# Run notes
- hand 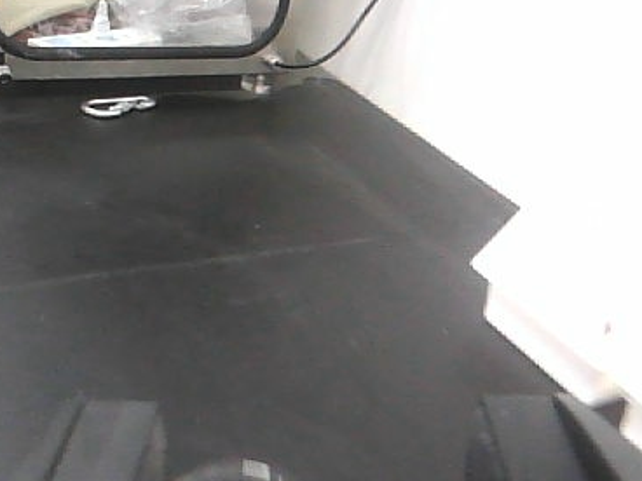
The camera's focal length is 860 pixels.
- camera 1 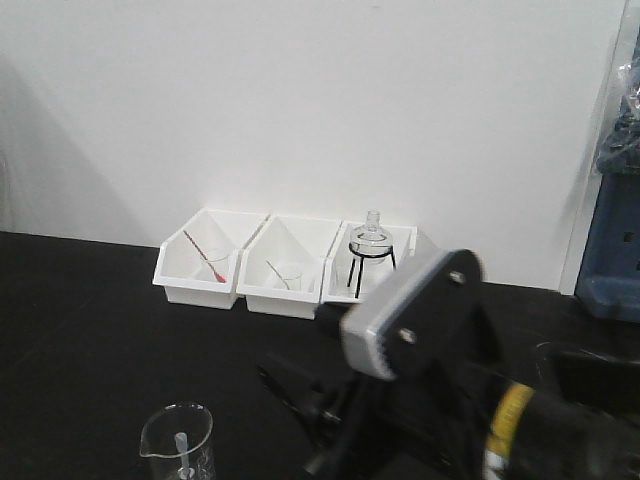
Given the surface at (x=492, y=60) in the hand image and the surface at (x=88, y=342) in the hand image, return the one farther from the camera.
The surface at (x=492, y=60) in the hand image
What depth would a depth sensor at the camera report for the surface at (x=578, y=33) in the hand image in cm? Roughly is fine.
Approximately 89 centimeters
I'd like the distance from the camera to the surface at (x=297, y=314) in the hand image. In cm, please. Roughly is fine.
Approximately 74 centimeters
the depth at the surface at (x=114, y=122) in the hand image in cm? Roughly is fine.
Approximately 101 centimeters
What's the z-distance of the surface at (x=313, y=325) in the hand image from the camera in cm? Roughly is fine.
Approximately 73 centimeters
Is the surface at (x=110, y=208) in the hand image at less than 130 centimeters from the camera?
Yes
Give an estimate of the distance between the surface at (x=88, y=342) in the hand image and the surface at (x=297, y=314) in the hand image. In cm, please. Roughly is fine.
Approximately 18 centimeters
